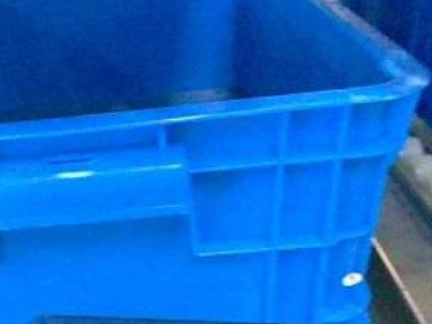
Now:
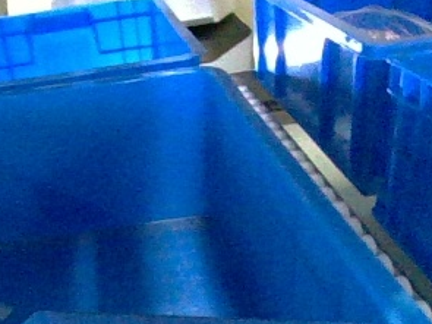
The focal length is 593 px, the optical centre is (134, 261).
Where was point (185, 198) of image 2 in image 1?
[215, 69]
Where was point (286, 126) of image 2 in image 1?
hidden
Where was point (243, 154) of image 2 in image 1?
[271, 1]
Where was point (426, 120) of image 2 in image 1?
out of view
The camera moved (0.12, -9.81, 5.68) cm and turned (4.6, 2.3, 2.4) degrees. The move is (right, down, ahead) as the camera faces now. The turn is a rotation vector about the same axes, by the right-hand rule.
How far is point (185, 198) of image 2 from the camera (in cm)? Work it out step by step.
Match in image 1: (215, 69)
Lens distortion: small
Corrected for the turn = (215, 69) rotated by (-4.6, -2.3, -2.4) degrees = (182, 118)
Disparity in y = 118 − 198 = -80 px
Pixels from centre = 118 − 261 = -143 px
Depth = (focal length × move down − pixels from centre × move ahead) ÷ disparity = (593 × (-9.81) − (-143) × 5.68) ÷ (-80) = (-5817.33 − (-812.24)) ÷ (-80) = -5005.09 ÷ (-80) = 62.6 cm
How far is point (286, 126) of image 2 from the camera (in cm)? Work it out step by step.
Match in image 1: hidden, so can't triangulate
Estimated depth ≈ 87.4 cm
